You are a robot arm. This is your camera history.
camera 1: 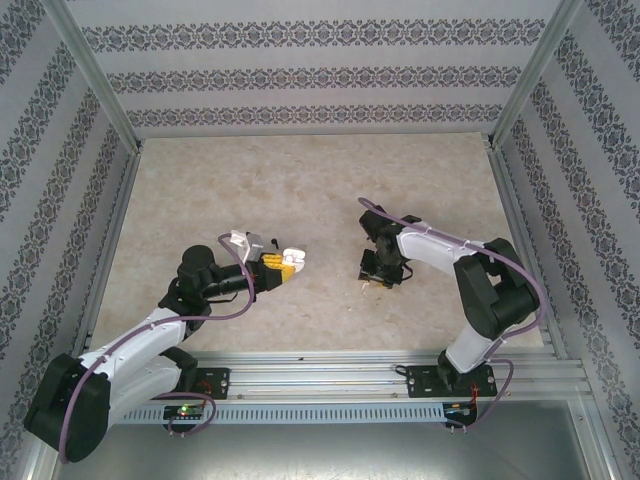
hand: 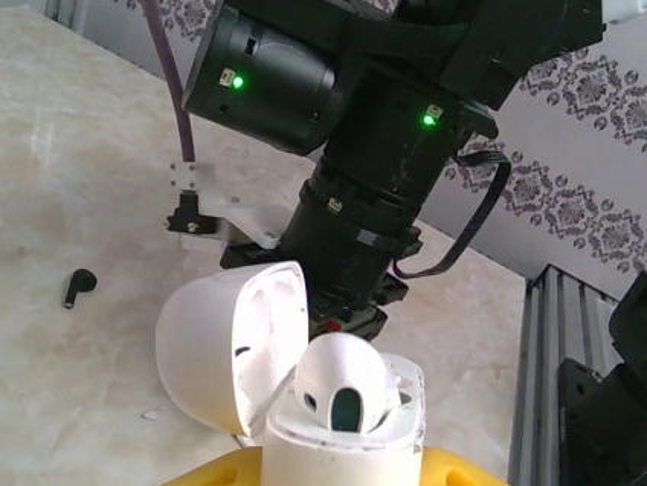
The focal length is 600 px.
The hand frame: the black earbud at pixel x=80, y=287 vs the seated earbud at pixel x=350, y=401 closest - The seated earbud
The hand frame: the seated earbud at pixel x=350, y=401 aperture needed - 0.013 meters
